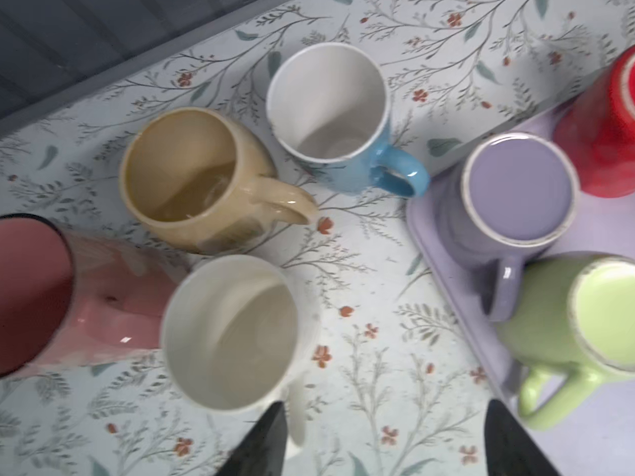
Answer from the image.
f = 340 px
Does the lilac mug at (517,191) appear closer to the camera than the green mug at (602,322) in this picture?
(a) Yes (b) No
(b) No
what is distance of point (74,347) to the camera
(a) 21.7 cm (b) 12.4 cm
(a) 21.7 cm
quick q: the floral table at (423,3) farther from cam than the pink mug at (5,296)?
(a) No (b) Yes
(b) Yes
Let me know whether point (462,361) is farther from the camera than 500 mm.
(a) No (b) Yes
(a) No
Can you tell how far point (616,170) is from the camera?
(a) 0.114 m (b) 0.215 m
(b) 0.215 m
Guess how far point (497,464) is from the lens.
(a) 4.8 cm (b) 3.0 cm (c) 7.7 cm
(c) 7.7 cm
